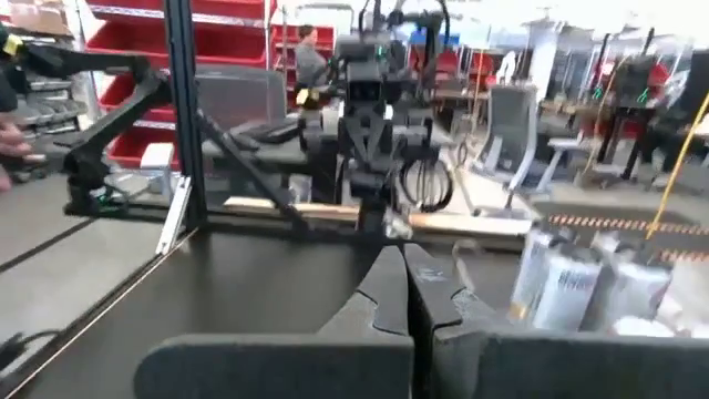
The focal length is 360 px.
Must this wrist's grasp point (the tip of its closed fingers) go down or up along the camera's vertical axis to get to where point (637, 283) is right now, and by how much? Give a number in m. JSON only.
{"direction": "down", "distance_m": 0.068}

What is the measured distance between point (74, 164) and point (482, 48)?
5.465 m

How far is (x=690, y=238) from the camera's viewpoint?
118.42 inches

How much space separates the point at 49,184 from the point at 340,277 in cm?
371.2

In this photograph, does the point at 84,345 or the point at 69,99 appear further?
the point at 69,99

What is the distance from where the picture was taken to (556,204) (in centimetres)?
350.5

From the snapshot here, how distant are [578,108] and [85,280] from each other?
5456mm

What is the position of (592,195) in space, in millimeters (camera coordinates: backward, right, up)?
(-3829, 2501, 63)

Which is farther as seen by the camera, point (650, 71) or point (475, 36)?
point (475, 36)

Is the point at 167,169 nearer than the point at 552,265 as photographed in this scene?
No

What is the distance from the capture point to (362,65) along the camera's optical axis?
1.569 feet

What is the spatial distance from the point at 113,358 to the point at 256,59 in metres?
2.248

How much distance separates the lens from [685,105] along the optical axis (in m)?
3.848

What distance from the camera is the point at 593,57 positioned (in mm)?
4695

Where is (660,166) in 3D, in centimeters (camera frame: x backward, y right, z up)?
(-403.1, 342.0, 39.4)

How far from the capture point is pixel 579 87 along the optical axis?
479.9 cm

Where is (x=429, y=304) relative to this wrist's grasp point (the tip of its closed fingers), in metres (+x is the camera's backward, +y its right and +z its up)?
(0.039, 0.003, -0.002)

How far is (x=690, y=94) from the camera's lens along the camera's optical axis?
12.528 ft

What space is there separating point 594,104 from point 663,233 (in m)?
1.965

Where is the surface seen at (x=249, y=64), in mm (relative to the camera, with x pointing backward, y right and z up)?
(-2313, -708, 884)

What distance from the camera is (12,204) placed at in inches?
106.50

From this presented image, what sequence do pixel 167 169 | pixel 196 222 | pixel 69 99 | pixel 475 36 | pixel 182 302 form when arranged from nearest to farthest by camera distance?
pixel 182 302 → pixel 196 222 → pixel 167 169 → pixel 69 99 → pixel 475 36

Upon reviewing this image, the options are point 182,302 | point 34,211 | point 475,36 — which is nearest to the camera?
point 182,302

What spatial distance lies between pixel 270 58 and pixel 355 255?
1998mm

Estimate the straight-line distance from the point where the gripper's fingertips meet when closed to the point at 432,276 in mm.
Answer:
27

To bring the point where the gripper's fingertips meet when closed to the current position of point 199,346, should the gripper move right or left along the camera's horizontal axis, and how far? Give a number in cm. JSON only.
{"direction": "left", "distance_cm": 2.6}

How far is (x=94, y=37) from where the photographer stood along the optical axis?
2.371 metres
